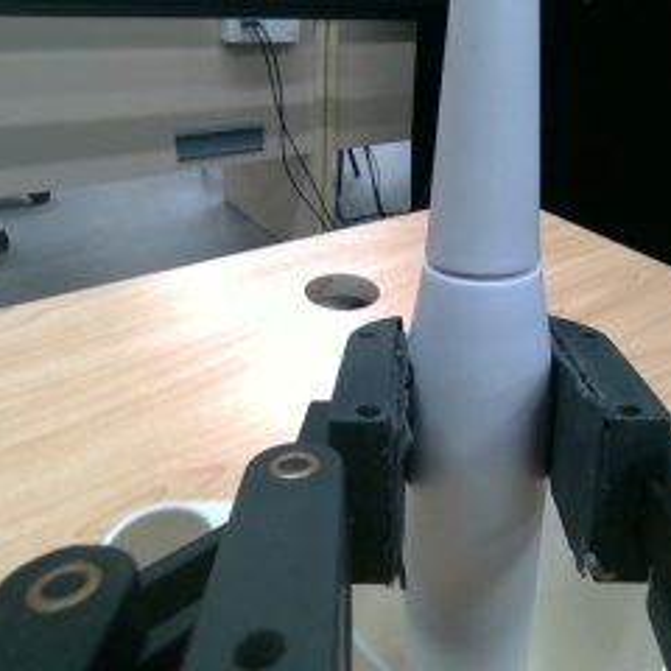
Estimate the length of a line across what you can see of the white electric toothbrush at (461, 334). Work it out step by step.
Real size ≈ 2.0 cm
Edges: (412, 333), (546, 337)
Size in pixels = sqrt((546 - 412)^2 + (337 - 333)^2) = 134 px
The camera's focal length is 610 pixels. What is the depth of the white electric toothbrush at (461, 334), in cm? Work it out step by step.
Depth = focal length * real size / size in pixels = 610 * 2.0 / 134 = 9.1 cm
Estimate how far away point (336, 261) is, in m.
0.439
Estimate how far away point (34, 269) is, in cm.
155.0
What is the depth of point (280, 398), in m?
0.306
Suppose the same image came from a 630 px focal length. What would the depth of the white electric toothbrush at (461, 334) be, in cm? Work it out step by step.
Depth = focal length * real size / size in pixels = 630 * 2.0 / 134 = 9.4 cm
